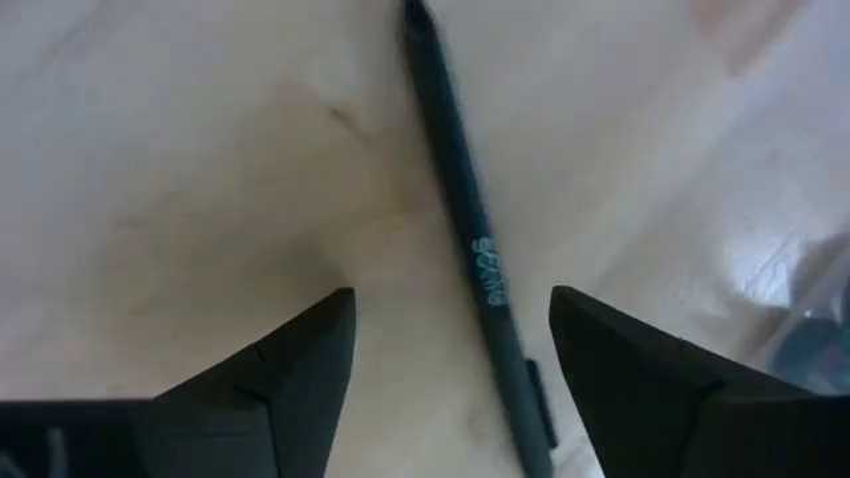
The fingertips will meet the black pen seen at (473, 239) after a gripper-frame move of 3 mm to the right, 14 mm up and 15 mm forward.
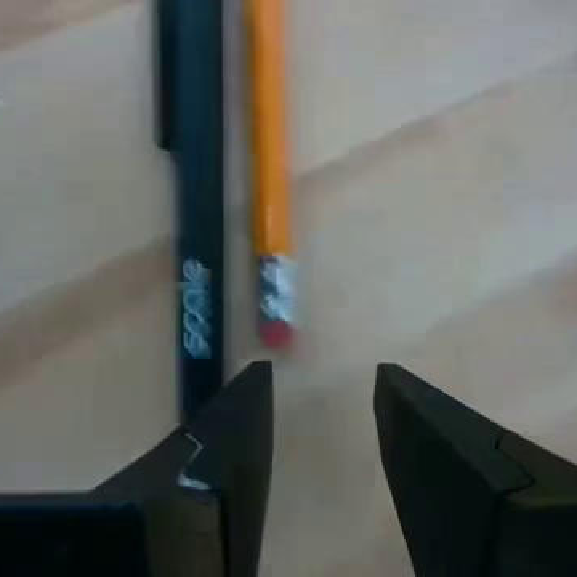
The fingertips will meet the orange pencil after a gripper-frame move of 11 mm to the left, 48 mm up and 17 mm forward.
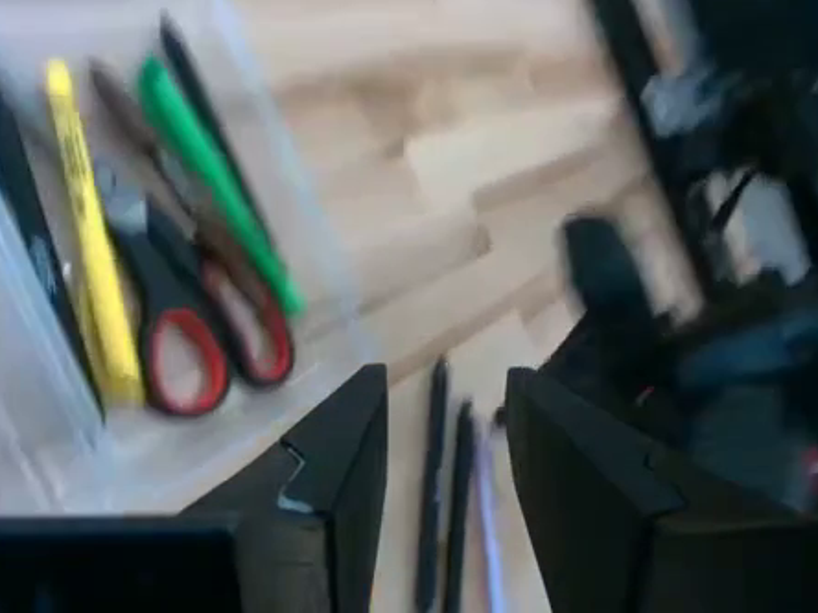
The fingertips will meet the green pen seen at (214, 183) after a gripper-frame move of 95 mm to the left, 7 mm up and 182 mm forward.
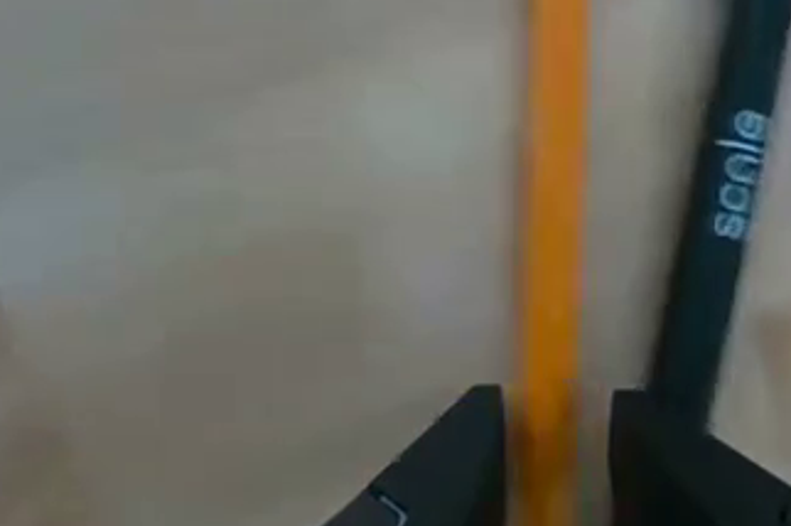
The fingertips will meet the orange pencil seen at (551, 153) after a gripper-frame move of 1 mm to the left, 35 mm up and 11 mm forward.
